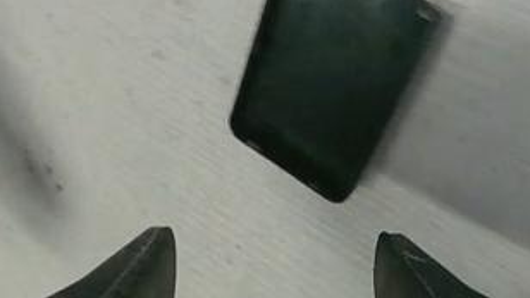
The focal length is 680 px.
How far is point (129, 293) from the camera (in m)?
0.103
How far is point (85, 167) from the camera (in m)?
0.240
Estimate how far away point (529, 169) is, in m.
0.148
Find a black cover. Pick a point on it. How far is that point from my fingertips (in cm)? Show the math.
Where the fingertips would meet: at (272, 243), depth ≈ 14.9 cm
Black cover: at (336, 64), depth ≈ 16.0 cm
Forward = object depth - fingertip depth = 16.0 - 14.9 = 1.1 cm
Right of the fingertips ≈ 1.5 cm
Down from the fingertips ≈ -4.1 cm
Distance = sqrt(forward^2 + right^2 + down^2) = sqrt(1.1^2 + 1.5^2 + (-4.1)^2) = 4.5 cm
